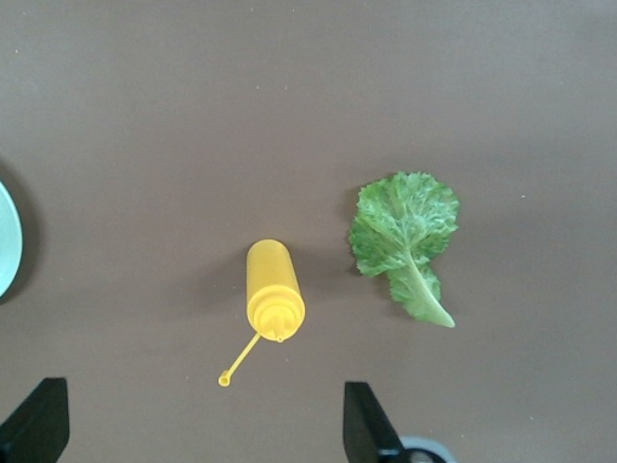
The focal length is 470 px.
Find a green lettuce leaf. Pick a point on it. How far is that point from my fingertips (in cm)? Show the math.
Where the fingertips would meet: pixel (209, 392), depth: about 16.4 cm
Green lettuce leaf: pixel (403, 225), depth: about 48.8 cm
Forward = object depth - fingertip depth = 48.8 - 16.4 = 32.4 cm
Right of the fingertips: about 18.0 cm
Down from the fingertips: about -5.5 cm
Straight-line distance = sqrt(forward^2 + right^2 + down^2) = sqrt(32.4^2 + 18.0^2 + (-5.5)^2) = 37.5 cm
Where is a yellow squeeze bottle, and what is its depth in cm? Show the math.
Location: (275, 303)
Edge pixels: (246, 312), (300, 324)
Apparent size = sqrt((300 - 246)^2 + (324 - 312)^2) = 55 px
True size: about 4.4 cm
Distance = focal length * true size / apparent size = 470 * 4.4 / 55 = 37.6 cm
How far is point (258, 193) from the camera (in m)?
0.501
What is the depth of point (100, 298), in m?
0.536
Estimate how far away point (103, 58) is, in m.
0.466
